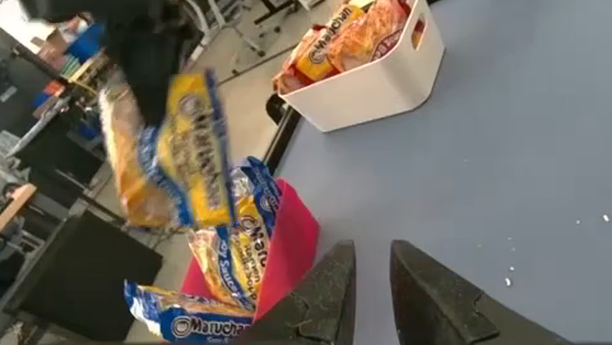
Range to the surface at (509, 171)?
About 33.4 cm
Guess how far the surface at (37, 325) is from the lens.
About 218.5 cm
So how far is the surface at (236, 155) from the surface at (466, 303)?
About 298.1 cm
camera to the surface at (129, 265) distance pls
About 250.8 cm
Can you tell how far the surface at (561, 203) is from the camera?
About 28.5 cm
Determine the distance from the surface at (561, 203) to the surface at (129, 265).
About 259.5 cm
